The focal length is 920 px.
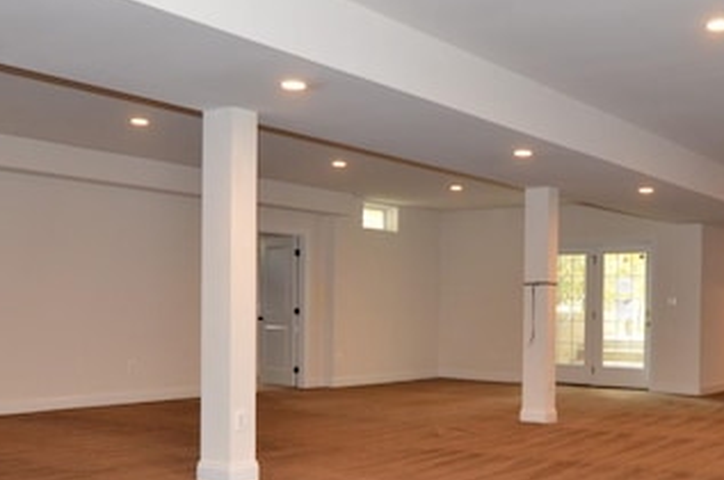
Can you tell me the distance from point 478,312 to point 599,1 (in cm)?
949

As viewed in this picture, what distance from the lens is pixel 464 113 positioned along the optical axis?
598 centimetres

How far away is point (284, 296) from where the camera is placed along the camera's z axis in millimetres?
13018

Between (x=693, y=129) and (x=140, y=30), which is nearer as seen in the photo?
(x=140, y=30)

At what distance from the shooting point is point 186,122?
27.4 feet

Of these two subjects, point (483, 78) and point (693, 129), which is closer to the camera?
point (483, 78)

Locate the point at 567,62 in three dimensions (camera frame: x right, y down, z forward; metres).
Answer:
(1.36, -1.16, 6.06)

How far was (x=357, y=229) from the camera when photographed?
43.3 feet

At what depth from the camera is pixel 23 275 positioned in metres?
9.93

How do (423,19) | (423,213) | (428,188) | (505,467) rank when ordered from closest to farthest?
(423,19) → (505,467) → (428,188) → (423,213)

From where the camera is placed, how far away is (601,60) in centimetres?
594

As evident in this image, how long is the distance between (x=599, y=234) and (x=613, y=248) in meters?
0.30

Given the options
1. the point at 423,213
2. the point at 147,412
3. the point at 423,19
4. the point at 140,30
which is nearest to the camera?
the point at 140,30

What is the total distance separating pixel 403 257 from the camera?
13.9 metres

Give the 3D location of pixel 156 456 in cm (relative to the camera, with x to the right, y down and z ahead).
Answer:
(-153, 163, 704)

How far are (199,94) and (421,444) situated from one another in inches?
136

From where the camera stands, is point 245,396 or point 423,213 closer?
point 245,396

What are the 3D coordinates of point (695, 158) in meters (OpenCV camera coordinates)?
(3.38, -0.83, 9.11)

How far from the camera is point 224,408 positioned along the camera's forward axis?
5.92 meters

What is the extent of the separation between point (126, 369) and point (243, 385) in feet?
17.0

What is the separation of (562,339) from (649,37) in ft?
28.6

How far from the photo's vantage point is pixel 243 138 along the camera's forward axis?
6107 mm

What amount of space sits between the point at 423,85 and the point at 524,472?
272 centimetres
